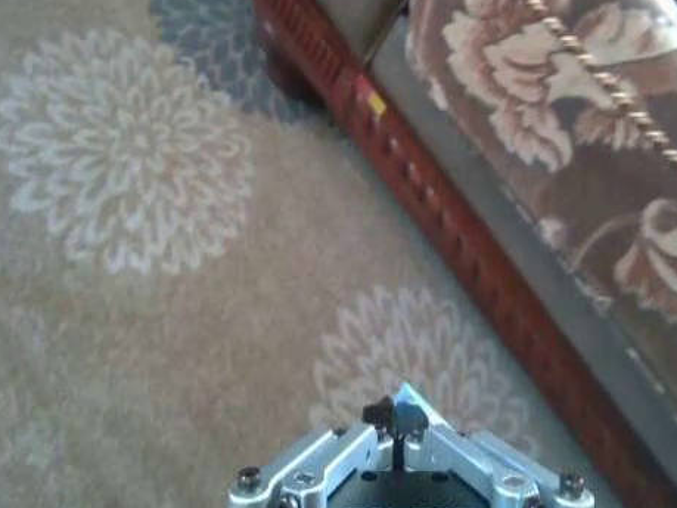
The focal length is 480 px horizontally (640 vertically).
1. Estimate how far from the lens pixel (334, 371) is. I need it in centimeters. Answer in JSON.
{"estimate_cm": 69.3}
2. Guess how far pixel (282, 251) is from the lens. I need it in centimeters. Answer in JSON.
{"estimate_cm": 73.7}
3. I'd like the distance from the camera to pixel (602, 124). I need it in centimeters. Answer in JSON.
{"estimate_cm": 51.5}
4. Depth of pixel (232, 219) from the viewer? I need it in centimeters. Answer in JSON.
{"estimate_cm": 71.7}
